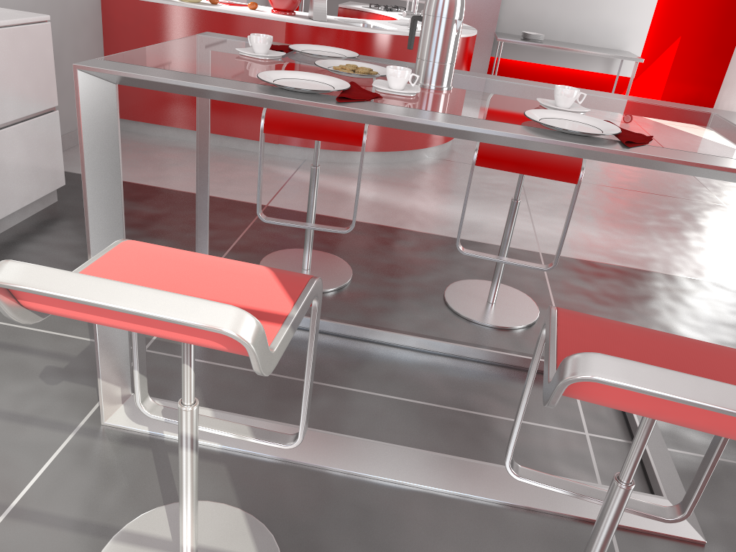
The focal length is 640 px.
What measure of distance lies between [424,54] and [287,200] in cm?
207

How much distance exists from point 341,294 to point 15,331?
121cm

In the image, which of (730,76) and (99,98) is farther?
(730,76)

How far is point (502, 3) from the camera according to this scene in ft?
24.1

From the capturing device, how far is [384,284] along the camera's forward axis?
2835mm

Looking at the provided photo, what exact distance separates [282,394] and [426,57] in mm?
1114

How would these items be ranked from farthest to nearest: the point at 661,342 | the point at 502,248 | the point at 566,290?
the point at 566,290, the point at 502,248, the point at 661,342

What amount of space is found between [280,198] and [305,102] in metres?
2.31

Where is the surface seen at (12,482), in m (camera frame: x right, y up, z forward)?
(-0.89, -0.52, 1.60)

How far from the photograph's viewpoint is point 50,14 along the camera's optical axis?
3557 mm

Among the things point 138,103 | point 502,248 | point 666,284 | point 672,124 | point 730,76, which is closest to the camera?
point 672,124

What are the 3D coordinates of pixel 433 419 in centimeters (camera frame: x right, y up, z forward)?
(21, -46, 204)

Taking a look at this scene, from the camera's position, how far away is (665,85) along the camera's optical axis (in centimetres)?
775

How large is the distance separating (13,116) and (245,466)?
6.26ft

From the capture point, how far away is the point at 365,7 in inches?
218

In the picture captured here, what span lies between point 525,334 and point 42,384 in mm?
1759

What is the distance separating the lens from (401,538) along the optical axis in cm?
160

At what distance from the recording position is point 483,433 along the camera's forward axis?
6.57 feet

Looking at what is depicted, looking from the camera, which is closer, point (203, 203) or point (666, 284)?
point (203, 203)

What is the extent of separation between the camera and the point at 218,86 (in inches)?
53.5

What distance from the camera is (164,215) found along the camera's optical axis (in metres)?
3.20

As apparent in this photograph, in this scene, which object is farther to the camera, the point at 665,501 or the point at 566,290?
the point at 566,290

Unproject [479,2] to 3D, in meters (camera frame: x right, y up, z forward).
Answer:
(1.27, 3.14, 7.31)
